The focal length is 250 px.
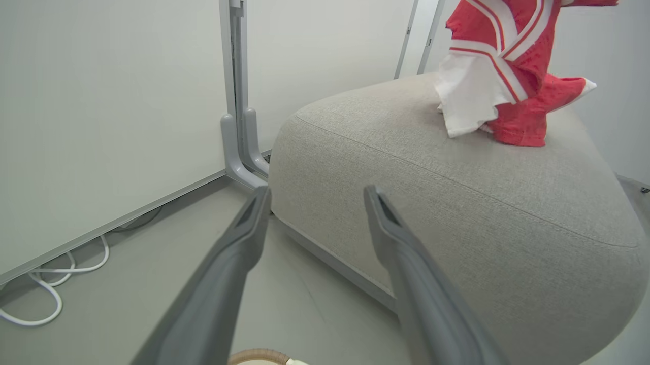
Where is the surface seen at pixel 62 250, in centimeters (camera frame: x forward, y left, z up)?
(45.6, 51.4, -14.9)

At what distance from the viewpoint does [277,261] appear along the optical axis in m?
0.580

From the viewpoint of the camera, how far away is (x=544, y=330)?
0.273 m

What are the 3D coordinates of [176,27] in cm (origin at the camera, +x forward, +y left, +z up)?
(47.8, 29.3, 29.1)

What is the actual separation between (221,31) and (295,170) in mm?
384

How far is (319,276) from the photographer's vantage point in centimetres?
56.1

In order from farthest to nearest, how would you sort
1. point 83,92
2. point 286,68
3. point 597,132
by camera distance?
point 597,132 > point 286,68 > point 83,92

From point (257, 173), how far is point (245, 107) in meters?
0.210

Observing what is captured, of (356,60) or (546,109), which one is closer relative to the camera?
(546,109)

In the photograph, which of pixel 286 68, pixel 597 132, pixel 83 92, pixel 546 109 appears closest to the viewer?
pixel 546 109

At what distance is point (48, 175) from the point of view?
0.397 meters

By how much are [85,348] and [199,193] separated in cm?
42.8

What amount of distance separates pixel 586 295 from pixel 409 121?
0.299 meters

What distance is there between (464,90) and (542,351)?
0.348 meters

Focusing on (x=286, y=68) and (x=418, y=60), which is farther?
(x=418, y=60)

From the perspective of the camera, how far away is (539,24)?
26.8 cm

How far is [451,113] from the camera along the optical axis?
365mm

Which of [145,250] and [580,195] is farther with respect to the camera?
[145,250]

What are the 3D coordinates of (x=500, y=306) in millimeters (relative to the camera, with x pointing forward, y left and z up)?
(294, -214, -162)

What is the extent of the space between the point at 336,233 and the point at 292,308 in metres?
0.195

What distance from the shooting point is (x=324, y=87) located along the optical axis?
967 millimetres

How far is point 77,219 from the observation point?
1.513ft

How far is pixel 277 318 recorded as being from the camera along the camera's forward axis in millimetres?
472
